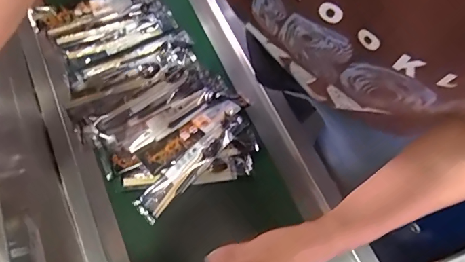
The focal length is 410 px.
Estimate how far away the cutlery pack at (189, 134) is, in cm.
75.6
